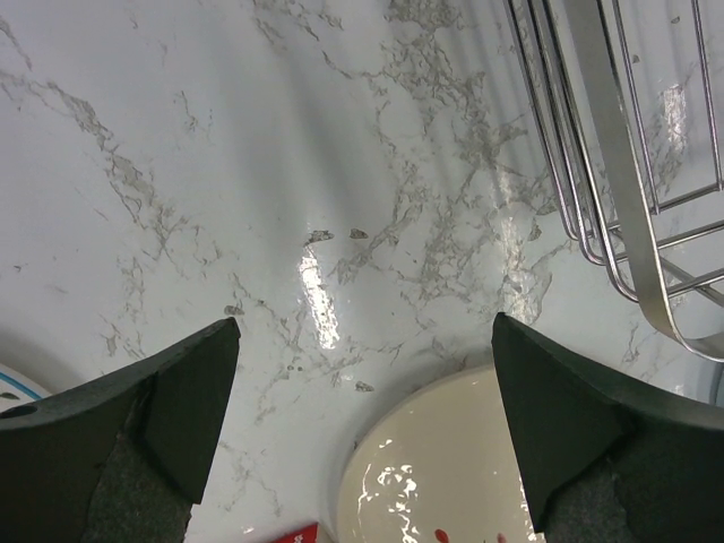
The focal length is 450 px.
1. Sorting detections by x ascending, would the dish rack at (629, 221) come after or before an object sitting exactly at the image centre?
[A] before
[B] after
B
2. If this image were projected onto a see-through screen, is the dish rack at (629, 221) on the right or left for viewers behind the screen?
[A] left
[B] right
A
